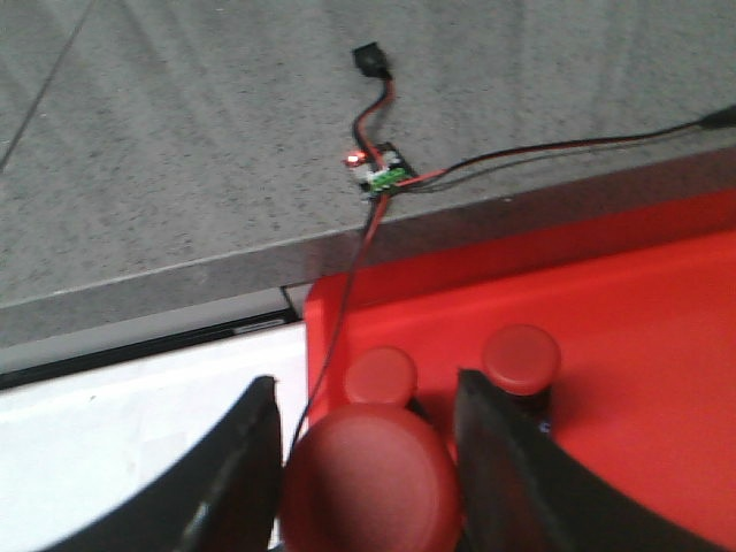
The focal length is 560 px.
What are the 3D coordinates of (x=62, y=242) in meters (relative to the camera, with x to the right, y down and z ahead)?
(-0.206, -0.014, 0.390)

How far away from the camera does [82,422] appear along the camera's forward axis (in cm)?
41.0

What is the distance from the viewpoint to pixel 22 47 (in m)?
0.63

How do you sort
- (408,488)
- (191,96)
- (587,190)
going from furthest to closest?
(191,96)
(587,190)
(408,488)

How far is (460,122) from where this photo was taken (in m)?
0.39

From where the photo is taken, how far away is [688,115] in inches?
13.63

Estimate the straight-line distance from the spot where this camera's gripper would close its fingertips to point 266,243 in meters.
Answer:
0.24

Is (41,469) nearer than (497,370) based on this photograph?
No

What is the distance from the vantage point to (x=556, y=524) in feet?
0.21

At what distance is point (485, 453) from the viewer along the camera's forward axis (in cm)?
8.9

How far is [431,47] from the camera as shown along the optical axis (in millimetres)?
459

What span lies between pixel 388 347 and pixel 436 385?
0.08 metres

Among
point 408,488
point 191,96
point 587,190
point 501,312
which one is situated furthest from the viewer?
point 191,96

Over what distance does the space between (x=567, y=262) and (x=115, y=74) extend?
442mm

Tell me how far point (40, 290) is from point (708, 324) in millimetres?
419

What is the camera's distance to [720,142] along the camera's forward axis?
12.90 inches

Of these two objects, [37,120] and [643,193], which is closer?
[643,193]

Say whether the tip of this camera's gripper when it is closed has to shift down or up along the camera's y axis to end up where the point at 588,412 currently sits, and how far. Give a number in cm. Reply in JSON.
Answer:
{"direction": "down", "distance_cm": 5.6}

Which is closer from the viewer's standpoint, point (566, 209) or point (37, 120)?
point (566, 209)

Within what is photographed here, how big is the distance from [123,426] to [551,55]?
0.41 metres

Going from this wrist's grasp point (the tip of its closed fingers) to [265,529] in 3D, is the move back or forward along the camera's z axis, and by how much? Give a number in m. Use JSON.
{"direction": "back", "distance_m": 0.023}

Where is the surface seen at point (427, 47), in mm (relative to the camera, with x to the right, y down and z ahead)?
(51, -174, 460)

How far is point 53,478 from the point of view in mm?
385

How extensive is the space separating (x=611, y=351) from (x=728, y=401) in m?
0.07

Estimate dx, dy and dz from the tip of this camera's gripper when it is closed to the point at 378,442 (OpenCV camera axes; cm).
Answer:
(0.0, 0.2, -0.8)

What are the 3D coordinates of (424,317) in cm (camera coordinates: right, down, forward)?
(4.3, 3.9, 39.9)

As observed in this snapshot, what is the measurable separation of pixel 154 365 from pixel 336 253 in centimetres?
17.9
